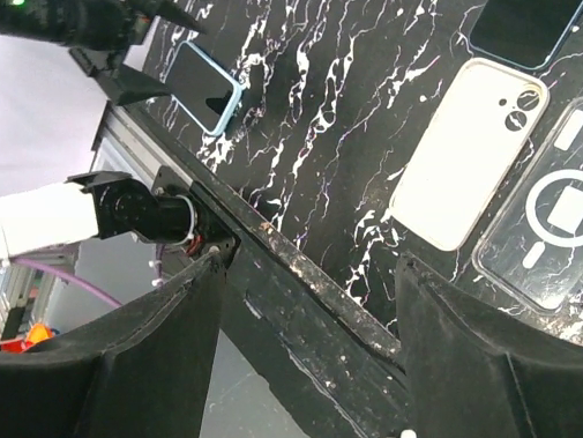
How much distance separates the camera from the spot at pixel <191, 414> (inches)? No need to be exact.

4 inches

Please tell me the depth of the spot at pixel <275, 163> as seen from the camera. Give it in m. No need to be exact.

0.52 metres

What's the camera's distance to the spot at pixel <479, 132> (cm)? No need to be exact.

36 centimetres

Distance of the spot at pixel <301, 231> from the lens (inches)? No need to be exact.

19 inches

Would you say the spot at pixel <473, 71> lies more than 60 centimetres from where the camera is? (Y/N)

N

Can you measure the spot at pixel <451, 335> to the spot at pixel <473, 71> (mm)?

336 millimetres

